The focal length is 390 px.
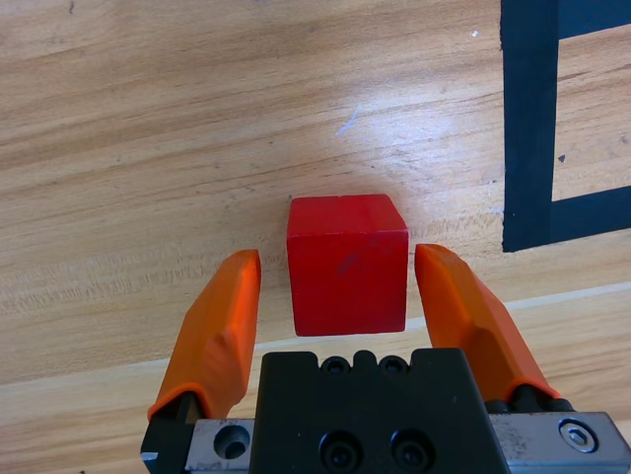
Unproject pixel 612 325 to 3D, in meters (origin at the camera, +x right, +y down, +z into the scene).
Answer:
(0.147, 0.042, 0.189)

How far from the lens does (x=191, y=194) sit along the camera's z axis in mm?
161

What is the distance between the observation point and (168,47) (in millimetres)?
140

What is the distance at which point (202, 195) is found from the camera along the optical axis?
161 millimetres

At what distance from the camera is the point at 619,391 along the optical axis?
20.6cm

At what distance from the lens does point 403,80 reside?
14.5 centimetres

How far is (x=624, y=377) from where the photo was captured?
0.20m

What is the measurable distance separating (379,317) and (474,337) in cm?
3.7

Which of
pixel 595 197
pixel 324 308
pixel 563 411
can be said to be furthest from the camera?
pixel 595 197

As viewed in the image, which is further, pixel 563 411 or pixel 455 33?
pixel 455 33

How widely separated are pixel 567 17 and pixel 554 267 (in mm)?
102

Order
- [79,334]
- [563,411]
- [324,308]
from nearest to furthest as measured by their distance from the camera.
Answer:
[563,411]
[324,308]
[79,334]

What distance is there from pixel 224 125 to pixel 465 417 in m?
0.13

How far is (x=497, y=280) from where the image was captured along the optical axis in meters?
0.18

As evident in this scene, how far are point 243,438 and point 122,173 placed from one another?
123 millimetres

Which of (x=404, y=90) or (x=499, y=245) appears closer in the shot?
(x=404, y=90)

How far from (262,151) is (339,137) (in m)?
0.03

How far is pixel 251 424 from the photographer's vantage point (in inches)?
2.99

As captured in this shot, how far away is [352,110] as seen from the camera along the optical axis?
0.488ft

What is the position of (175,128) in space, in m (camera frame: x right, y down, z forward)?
(-0.055, -0.043, 0.151)

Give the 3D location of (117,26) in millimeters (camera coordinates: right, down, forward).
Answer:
(-70, -76, 137)

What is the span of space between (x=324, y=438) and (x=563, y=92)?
0.503ft

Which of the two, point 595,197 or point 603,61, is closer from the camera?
point 603,61
